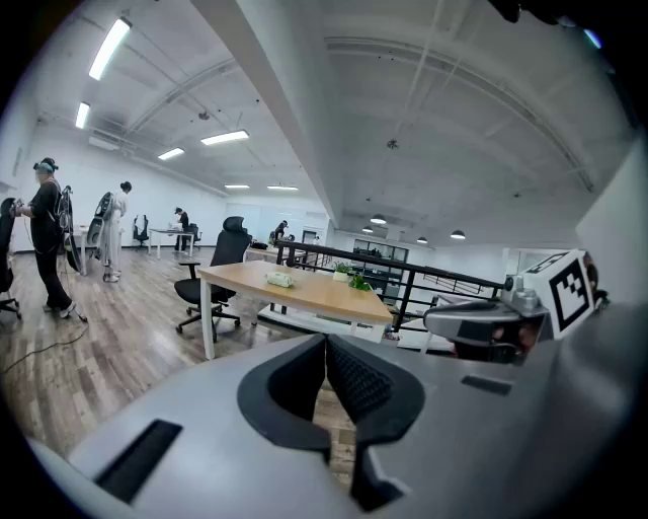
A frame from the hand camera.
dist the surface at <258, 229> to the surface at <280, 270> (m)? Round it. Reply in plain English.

Between the surface at <258, 229> and the surface at <280, 270>, the distance is 5.2m.

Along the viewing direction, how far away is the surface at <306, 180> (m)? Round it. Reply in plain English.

The distance from the camera to the surface at <306, 180> is 5.5m.

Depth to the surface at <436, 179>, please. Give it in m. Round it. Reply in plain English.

The surface at <436, 179> lies at roughly 3.4m from the camera.

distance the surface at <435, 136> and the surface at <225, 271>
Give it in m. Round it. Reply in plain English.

The distance of the surface at <435, 136> from the surface at <225, 271> is about 3.9m.

